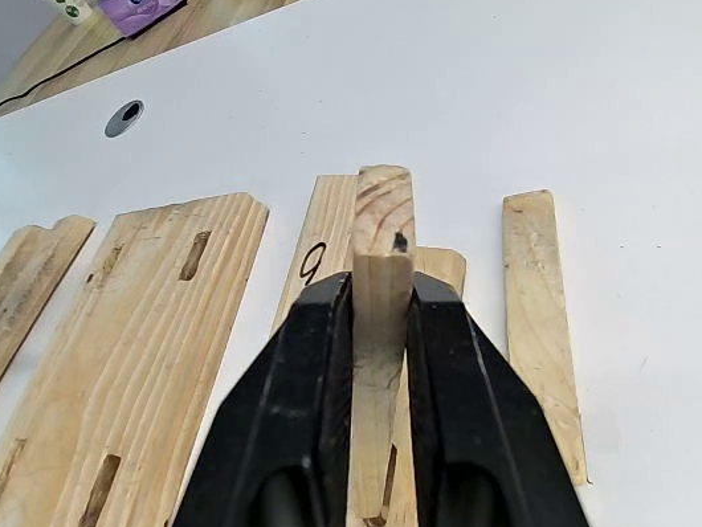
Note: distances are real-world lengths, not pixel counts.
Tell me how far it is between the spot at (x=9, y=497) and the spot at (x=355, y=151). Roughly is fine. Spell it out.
Twelve inches

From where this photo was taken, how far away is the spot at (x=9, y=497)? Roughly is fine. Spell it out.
Nine inches

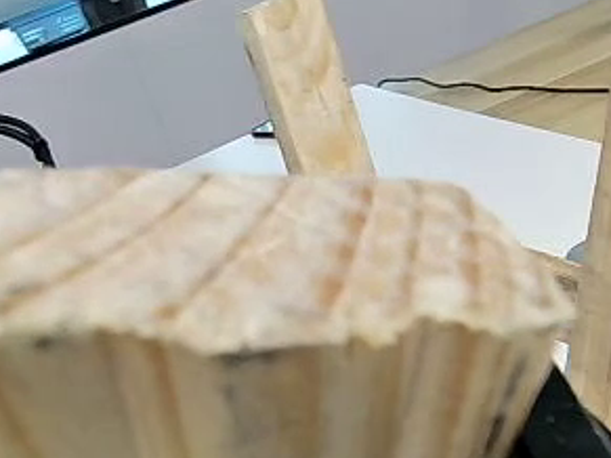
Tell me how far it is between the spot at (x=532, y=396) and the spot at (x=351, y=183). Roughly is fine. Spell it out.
One inch

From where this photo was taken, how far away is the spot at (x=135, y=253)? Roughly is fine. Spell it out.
Two inches

